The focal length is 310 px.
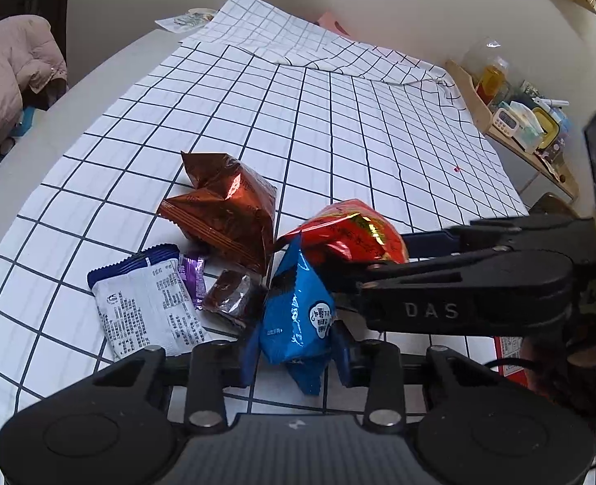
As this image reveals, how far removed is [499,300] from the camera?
0.09 m

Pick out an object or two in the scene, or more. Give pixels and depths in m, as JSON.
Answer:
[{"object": "brown foil packet", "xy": [225, 211], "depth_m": 0.186}, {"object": "checked tablecloth", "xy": [340, 116], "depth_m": 0.419}, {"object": "white-and-blue packet", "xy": [147, 305], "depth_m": 0.159}, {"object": "blue packet", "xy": [297, 309], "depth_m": 0.132}, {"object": "small dark sweet", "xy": [229, 295], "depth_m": 0.180}]

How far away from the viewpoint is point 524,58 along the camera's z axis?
72.7cm

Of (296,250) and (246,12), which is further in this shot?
(246,12)

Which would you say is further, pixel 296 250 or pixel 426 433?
pixel 296 250

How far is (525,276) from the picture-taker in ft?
0.28

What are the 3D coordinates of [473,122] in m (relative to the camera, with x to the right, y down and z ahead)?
(0.466, -0.323, 0.675)

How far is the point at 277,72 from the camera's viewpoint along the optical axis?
1.475 feet

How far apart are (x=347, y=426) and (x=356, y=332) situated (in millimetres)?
167

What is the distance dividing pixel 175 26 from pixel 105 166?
0.47 metres

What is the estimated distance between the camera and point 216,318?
0.19 metres

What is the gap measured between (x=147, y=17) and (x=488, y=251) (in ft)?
3.45

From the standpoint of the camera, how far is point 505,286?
0.276 ft

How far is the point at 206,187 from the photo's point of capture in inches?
7.64

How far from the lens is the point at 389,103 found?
529mm

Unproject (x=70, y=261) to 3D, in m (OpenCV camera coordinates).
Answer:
(-0.161, 0.012, 0.173)

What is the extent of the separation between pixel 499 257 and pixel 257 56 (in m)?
0.52

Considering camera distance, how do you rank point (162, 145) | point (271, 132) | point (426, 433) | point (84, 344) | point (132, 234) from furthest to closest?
point (271, 132) > point (162, 145) > point (132, 234) > point (84, 344) > point (426, 433)
